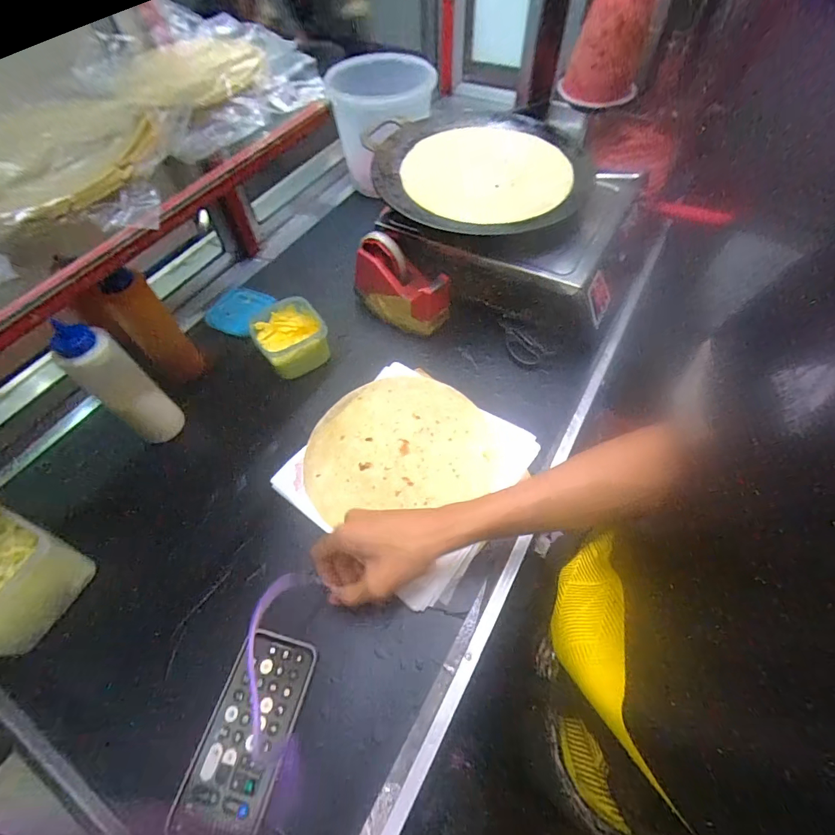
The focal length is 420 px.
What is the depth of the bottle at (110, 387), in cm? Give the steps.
Edges: (53, 319), (173, 439)
Physical size ≈ 21.0 cm
Size in the image = √((173 − 53)² + (439 − 319)²) = 170 px
Distance from the camera = focal length × physical size / size in the image = 420 × 21.0 / 170 = 51.9 cm
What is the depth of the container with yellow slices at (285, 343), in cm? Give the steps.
Edges: (270, 306), (315, 370)
Physical size ≈ 12.0 cm
Size in the image = √((315 − 270)² + (370 − 306)²) = 78 px
Distance from the camera = focal length × physical size / size in the image = 420 × 12.0 / 78 = 64.6 cm
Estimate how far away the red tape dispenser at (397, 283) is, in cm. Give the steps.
Edges: (356, 253), (448, 317)
Physical size ≈ 17.5 cm
Size in the image = √((448 − 356)² + (317 − 253)²) = 112 px
Distance from the camera = focal length × physical size / size in the image = 420 × 17.5 / 112 = 65.6 cm
